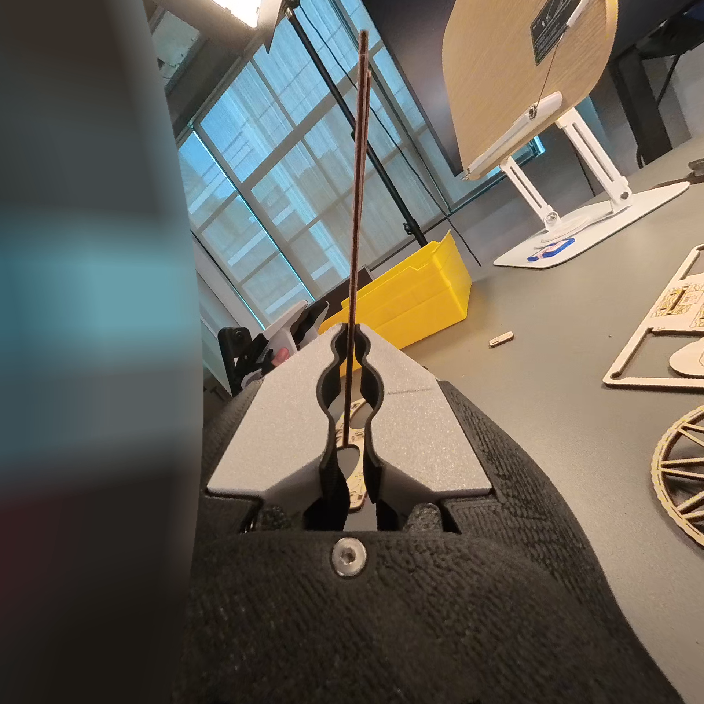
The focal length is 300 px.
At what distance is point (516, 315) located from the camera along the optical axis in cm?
31.7

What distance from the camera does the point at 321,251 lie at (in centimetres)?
297.1

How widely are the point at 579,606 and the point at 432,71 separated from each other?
1.589 metres

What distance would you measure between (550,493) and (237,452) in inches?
2.84

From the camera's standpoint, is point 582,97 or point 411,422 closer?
point 411,422

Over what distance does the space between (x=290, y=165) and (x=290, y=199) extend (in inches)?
10.95

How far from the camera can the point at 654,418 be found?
13.9cm

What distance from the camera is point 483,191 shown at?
2421mm

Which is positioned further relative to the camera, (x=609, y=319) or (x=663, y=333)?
(x=609, y=319)

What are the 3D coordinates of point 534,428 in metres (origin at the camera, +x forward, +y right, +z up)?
(0.176, 0.109, -0.046)

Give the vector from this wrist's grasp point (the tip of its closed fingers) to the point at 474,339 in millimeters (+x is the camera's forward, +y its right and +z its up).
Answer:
(180, 139, 1)

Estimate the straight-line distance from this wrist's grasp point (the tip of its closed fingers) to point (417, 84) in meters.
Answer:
1.476

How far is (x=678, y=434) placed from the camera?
0.392 feet

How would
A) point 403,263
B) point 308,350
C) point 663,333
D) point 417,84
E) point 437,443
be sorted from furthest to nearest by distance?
1. point 417,84
2. point 403,263
3. point 663,333
4. point 308,350
5. point 437,443

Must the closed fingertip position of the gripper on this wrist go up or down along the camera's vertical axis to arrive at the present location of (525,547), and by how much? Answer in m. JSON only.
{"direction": "down", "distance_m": 0.050}

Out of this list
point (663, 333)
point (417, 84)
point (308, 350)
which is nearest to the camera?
point (308, 350)

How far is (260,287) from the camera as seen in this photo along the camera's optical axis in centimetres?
325.0

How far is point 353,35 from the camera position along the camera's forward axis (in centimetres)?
230.5

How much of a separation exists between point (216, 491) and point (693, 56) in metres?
3.093

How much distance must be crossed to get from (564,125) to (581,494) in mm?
425

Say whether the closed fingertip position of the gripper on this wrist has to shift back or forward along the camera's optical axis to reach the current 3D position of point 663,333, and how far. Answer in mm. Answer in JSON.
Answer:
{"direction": "forward", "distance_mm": 24}

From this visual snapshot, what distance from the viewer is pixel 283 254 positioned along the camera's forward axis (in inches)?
120.55

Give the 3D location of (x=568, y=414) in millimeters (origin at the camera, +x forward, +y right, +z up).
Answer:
(169, 124, -36)

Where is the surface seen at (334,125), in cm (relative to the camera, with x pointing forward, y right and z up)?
(253.6, -15.0, 194.4)

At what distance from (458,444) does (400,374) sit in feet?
0.103

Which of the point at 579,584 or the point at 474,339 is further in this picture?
the point at 474,339

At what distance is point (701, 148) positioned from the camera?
1.358ft
